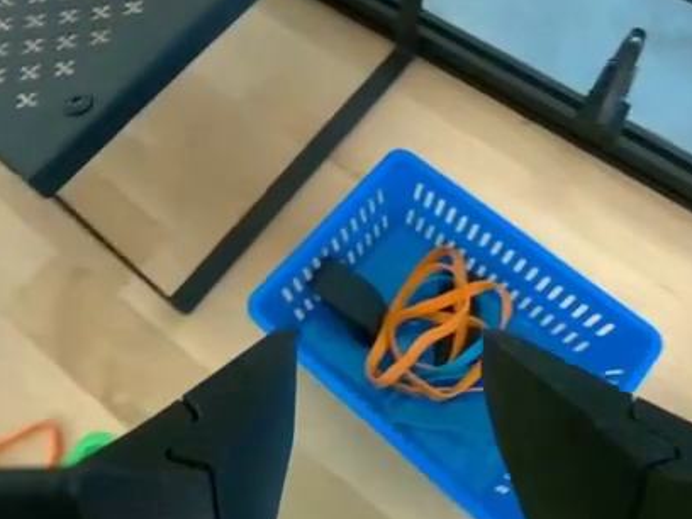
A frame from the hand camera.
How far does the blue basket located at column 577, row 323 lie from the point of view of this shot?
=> 0.269 metres.
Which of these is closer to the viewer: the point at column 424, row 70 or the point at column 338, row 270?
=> The point at column 338, row 270.
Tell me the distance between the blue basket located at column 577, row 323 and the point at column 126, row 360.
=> 0.235 metres.
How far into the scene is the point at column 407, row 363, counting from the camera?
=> 0.260 metres.
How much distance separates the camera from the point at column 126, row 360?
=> 0.297 metres.
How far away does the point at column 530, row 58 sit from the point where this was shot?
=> 0.359 metres.
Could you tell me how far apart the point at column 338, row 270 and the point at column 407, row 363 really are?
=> 0.055 metres.
